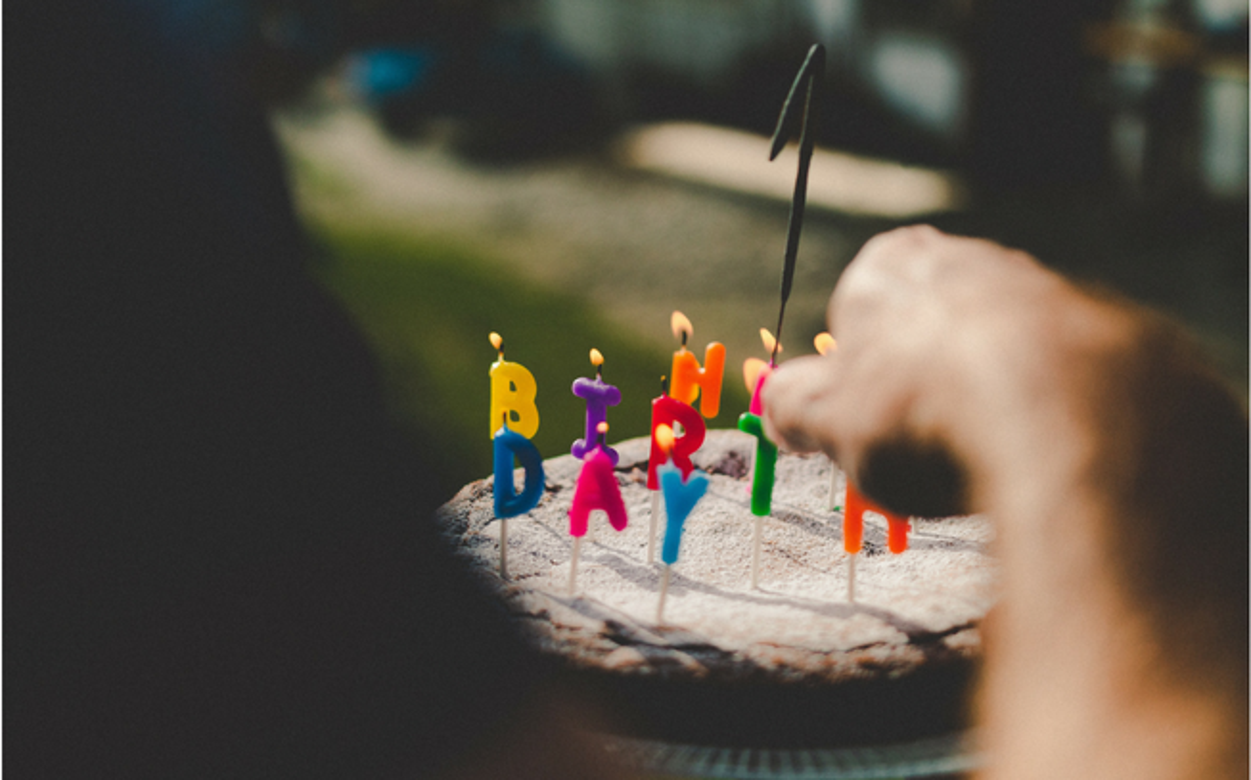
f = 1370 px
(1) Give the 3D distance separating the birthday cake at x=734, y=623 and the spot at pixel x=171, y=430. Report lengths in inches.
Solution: 9.0 inches
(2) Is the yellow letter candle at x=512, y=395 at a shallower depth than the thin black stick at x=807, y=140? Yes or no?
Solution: No
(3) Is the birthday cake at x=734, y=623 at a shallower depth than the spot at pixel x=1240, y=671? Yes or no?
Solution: No
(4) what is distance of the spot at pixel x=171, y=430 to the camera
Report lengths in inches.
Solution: 20.8 inches
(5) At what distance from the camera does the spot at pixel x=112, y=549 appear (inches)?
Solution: 20.2 inches
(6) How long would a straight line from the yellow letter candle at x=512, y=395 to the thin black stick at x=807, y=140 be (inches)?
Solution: 6.7 inches
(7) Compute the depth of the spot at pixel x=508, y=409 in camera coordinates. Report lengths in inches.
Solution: 23.3 inches
